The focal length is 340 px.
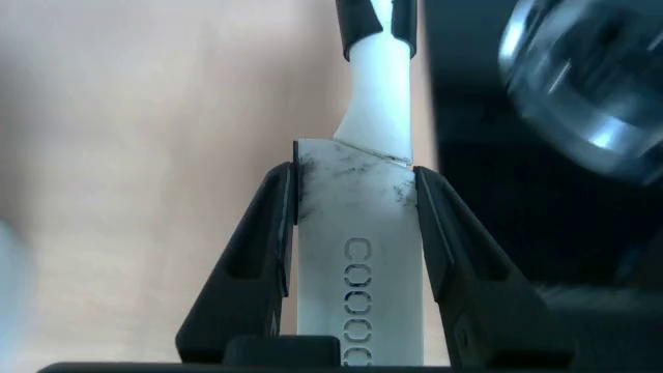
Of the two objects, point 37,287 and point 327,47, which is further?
point 327,47

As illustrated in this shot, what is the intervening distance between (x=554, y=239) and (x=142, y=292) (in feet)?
1.030

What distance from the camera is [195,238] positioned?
254 mm

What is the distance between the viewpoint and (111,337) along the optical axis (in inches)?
8.84

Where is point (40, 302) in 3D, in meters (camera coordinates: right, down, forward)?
(-0.197, 0.081, 0.231)

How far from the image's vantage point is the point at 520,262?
0.261m

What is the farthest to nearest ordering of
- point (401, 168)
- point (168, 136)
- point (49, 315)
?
point (168, 136), point (49, 315), point (401, 168)

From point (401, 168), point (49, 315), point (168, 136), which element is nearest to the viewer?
point (401, 168)

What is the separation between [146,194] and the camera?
0.267m

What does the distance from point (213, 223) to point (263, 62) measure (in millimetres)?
162

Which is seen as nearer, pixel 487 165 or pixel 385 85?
pixel 385 85

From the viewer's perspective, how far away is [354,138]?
0.426 feet

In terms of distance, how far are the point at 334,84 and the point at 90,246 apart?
0.238 m

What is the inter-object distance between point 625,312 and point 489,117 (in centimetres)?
18.2

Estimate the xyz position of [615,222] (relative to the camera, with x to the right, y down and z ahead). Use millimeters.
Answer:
(234, 31, 275)

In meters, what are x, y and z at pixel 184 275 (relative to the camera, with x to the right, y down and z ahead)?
(-0.104, 0.065, 0.243)

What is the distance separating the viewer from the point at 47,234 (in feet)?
0.820

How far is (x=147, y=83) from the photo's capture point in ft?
1.017

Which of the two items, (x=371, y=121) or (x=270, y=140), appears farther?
(x=270, y=140)

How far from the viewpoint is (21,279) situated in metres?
0.235

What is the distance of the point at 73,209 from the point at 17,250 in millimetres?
43

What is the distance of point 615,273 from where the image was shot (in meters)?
0.261

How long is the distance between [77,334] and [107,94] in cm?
19.9
